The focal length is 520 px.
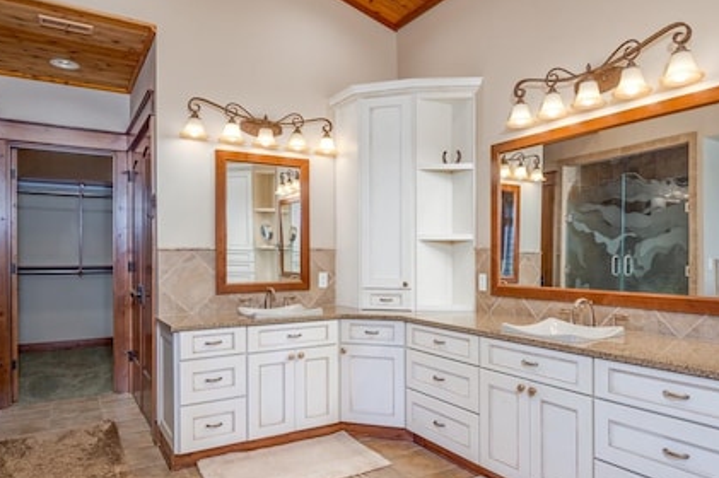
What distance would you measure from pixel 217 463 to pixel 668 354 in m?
2.56

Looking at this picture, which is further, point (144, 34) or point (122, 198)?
point (122, 198)

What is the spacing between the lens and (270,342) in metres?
3.36

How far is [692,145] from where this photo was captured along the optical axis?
2.38 meters

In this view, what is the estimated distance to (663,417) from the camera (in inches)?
74.0

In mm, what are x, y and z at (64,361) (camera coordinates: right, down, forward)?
(-3381, 1421, 6337)

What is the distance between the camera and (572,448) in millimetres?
2228

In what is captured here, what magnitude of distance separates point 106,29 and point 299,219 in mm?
1783

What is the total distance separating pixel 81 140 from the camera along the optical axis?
189 inches

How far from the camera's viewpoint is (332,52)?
14.0 ft

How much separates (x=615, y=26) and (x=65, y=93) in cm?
447

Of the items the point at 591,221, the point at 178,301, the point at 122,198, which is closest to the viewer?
the point at 591,221

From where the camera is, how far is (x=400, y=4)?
14.1 ft

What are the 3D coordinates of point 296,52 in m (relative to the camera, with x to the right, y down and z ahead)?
(-0.47, -1.45, 4.11)

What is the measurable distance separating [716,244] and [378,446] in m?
2.31

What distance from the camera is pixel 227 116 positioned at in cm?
381

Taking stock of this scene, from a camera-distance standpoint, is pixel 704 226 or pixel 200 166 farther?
pixel 200 166

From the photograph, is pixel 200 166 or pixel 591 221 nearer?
pixel 591 221

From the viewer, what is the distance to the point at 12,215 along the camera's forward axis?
464 cm

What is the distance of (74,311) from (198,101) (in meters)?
4.68

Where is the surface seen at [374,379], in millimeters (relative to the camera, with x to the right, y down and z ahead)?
(117, 959, 3494)

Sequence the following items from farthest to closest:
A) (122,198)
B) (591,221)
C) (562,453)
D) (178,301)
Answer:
(122,198) → (178,301) → (591,221) → (562,453)

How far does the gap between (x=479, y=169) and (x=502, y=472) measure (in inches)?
79.7
